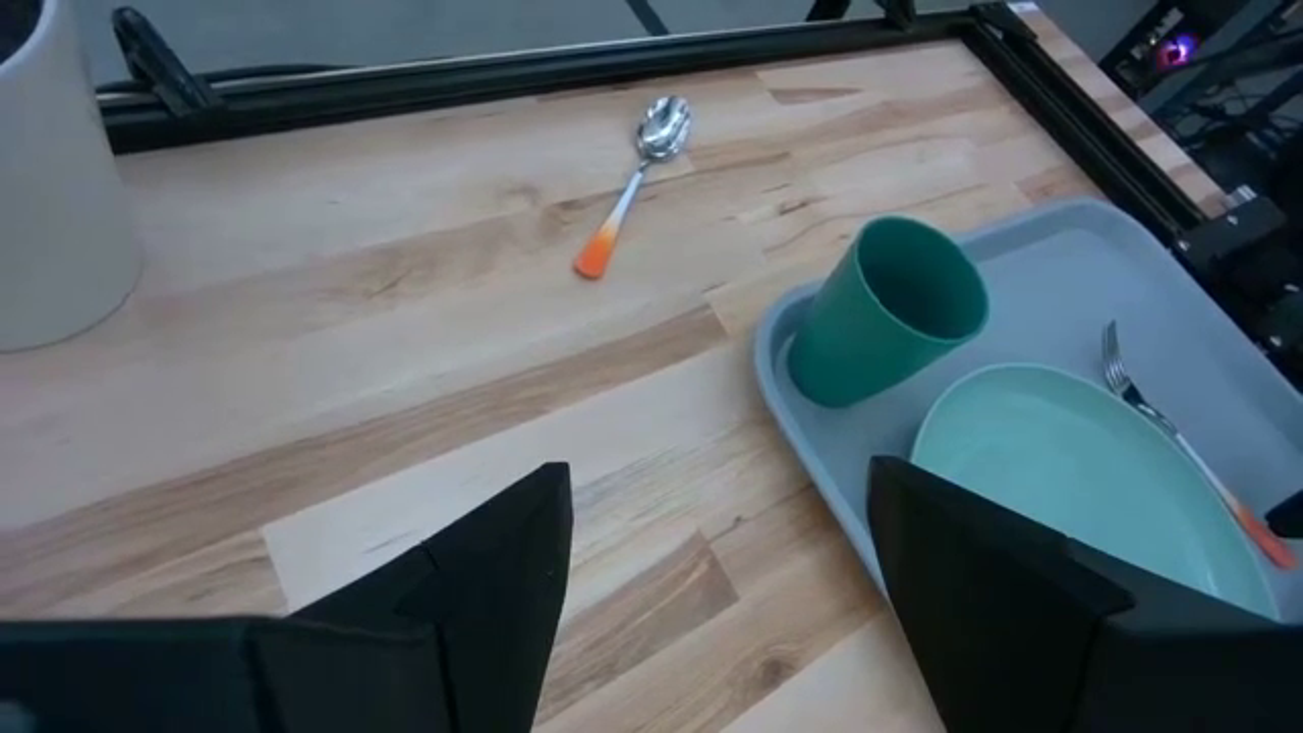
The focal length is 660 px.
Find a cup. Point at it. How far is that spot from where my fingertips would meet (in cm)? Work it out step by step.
Where the fingertips would meet: pixel (718, 488), depth ≈ 11.0 cm
Cup: pixel (907, 271), depth ≈ 37.5 cm
Forward = object depth − fingertip depth = 37.5 − 11.0 = 26.5 cm
Right of the fingertips ≈ 13.2 cm
Down from the fingertips ≈ -7.7 cm
Total distance = √(forward² + right² + down²) = √(26.5² + 13.2² + (-7.7)²) = 30.6 cm
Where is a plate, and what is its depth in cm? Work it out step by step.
Position in the image: (1033, 438)
Edges: (942, 397), (1245, 535)
Apparent size = √((1245 − 942)² + (535 − 397)²) = 333 px
Actual size ≈ 21.5 cm
Depth = focal length × actual size / apparent size = 660 × 21.5 / 333 = 42.6 cm
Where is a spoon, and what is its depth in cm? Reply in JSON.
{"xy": [662, 131], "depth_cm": 46.5}
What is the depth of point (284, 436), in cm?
31.0
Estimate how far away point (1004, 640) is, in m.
0.07
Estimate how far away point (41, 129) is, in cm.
22.6
